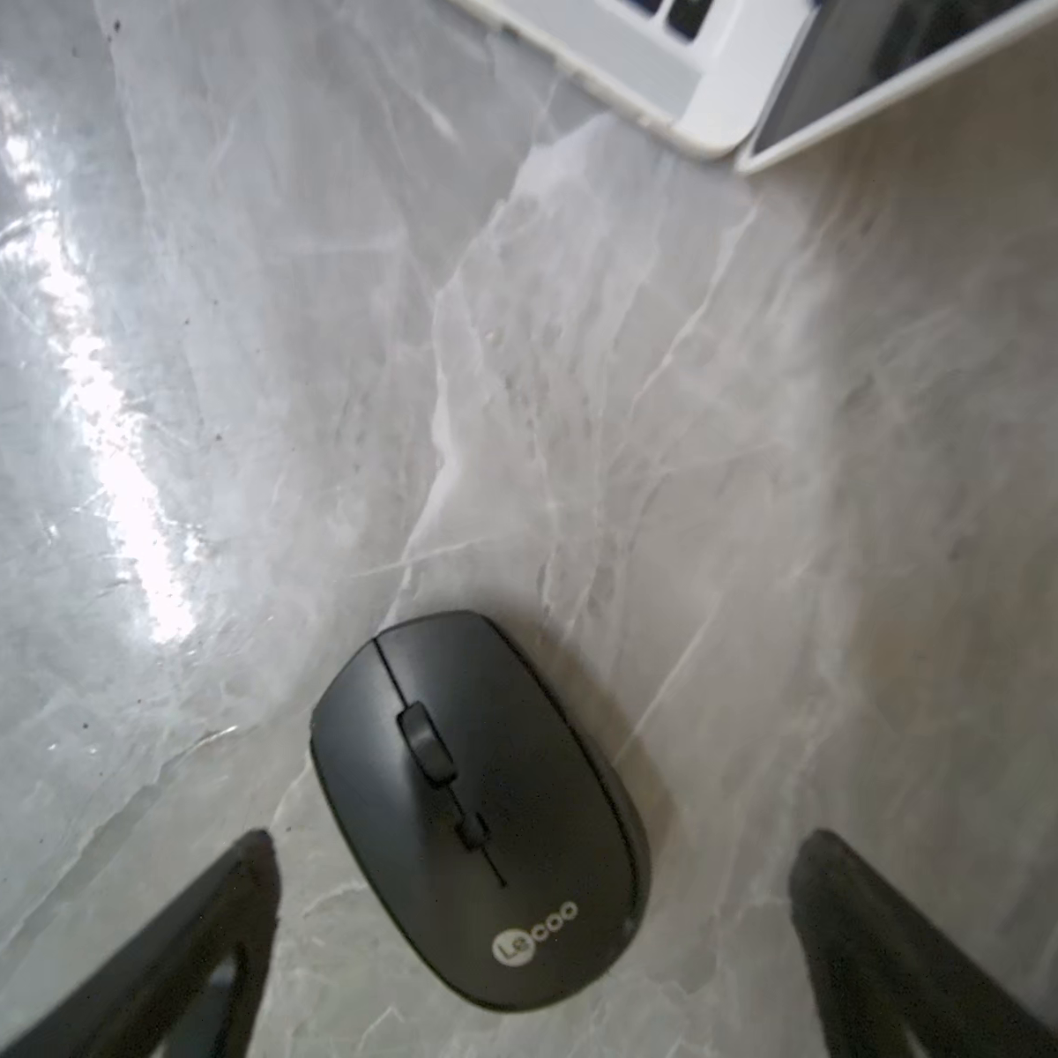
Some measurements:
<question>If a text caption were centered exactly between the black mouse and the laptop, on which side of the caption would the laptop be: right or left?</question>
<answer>Right.</answer>
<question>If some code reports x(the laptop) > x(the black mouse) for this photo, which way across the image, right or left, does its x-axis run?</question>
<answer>Right.</answer>
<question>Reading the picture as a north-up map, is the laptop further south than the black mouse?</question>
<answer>No.</answer>
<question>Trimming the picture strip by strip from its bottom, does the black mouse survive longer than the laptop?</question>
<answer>No.</answer>
